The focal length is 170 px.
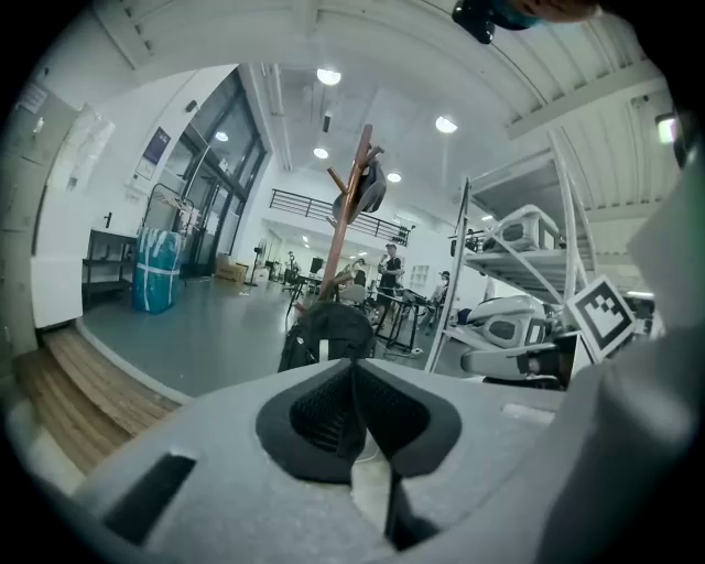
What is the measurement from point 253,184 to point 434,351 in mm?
6209

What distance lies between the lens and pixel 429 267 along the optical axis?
5.089 meters

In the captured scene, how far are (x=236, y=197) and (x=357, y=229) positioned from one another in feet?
13.959

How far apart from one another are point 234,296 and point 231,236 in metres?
2.695

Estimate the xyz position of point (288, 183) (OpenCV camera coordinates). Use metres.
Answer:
(-2.443, -3.622, 5.635)

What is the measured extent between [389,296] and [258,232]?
17.513 feet

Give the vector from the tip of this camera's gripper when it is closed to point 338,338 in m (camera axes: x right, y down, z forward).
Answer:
(-0.044, 0.110, 0.321)

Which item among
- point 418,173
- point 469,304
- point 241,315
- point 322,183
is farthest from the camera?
point 322,183

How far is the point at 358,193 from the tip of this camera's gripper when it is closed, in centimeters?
49.1

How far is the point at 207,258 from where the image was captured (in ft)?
11.256

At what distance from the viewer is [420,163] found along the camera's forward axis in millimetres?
4699

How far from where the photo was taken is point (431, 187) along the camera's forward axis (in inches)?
224.01

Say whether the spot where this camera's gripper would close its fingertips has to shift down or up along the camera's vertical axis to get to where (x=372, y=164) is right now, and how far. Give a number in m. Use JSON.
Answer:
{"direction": "up", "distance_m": 0.415}

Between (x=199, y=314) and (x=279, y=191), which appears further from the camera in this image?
(x=279, y=191)

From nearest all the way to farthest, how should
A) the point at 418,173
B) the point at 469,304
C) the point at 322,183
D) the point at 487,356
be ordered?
the point at 487,356, the point at 469,304, the point at 418,173, the point at 322,183

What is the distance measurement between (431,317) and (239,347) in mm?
3806

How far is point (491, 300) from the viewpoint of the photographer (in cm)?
69.5

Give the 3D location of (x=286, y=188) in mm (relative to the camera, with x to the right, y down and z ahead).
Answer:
(-2465, -3384, 5639)

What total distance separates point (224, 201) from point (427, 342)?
18.795 ft

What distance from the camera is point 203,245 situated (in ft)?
10.236

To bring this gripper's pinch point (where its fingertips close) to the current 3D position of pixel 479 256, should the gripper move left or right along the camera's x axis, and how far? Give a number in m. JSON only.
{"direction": "right", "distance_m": 0.666}

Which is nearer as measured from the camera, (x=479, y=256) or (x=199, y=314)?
(x=479, y=256)

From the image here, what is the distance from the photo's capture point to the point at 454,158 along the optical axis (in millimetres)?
3979

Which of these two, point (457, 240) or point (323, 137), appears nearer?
point (457, 240)

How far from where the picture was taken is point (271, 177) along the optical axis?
16.694ft

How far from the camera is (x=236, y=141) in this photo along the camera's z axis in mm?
2892

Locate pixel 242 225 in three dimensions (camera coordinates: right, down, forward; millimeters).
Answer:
(-3411, -1651, 4537)
